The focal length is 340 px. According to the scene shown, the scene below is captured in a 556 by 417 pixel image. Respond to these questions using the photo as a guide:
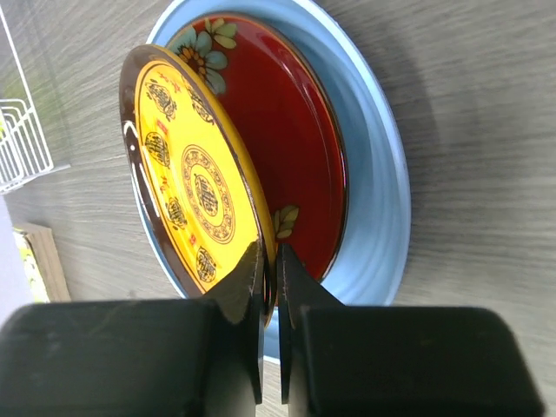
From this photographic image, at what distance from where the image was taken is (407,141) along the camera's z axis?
0.140 metres

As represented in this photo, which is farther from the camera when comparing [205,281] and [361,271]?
[205,281]

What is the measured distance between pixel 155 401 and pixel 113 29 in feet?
0.988

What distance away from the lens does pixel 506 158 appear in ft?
0.392

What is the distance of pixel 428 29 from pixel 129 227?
0.979ft

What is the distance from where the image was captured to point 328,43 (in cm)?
12.5

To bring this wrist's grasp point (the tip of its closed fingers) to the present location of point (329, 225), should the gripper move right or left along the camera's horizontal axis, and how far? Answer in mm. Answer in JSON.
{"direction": "right", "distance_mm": 24}

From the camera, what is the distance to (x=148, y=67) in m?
0.160

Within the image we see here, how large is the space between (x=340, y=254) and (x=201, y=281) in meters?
0.093

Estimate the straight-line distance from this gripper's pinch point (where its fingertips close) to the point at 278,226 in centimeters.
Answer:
1.2

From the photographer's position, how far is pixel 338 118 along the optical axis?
0.452ft

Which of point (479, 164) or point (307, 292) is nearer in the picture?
point (307, 292)

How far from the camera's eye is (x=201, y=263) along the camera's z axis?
20.9cm

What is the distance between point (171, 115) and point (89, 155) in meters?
0.225

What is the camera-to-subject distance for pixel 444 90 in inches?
4.97

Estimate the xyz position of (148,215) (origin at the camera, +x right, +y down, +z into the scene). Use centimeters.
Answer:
(-8.9, 0.5, 23.0)

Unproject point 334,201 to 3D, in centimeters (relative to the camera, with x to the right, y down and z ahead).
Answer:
(2.2, -0.2, 13.7)

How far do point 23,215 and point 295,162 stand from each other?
0.646m

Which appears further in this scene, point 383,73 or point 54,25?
point 54,25

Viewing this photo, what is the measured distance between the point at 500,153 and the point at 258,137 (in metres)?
0.096

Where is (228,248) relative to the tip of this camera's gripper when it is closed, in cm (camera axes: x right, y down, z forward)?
(-2.4, 0.4, 3.1)

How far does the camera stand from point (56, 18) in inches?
12.52

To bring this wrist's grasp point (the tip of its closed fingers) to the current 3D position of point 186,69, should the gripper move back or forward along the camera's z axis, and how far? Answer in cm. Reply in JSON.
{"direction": "back", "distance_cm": 2.3}

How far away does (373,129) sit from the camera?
13.0 centimetres

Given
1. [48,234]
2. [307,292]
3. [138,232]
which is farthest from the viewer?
[48,234]

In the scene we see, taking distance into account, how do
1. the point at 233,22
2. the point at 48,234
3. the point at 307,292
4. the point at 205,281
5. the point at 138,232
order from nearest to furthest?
the point at 307,292
the point at 233,22
the point at 205,281
the point at 138,232
the point at 48,234

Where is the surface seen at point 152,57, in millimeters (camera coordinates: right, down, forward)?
(-56, -67, 150)
